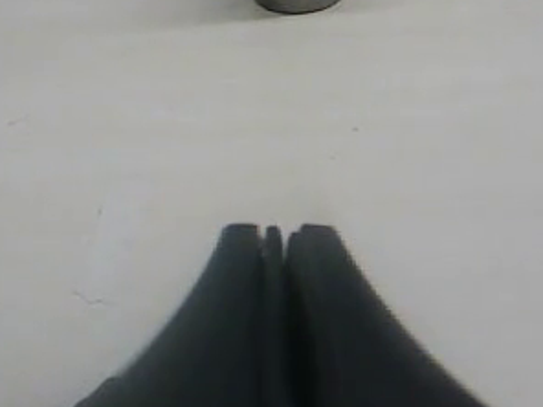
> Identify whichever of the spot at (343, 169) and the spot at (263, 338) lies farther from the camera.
The spot at (343, 169)
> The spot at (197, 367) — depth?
Around 8.2 cm
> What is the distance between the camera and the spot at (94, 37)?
Around 56.6 cm
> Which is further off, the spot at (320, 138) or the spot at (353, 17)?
The spot at (353, 17)
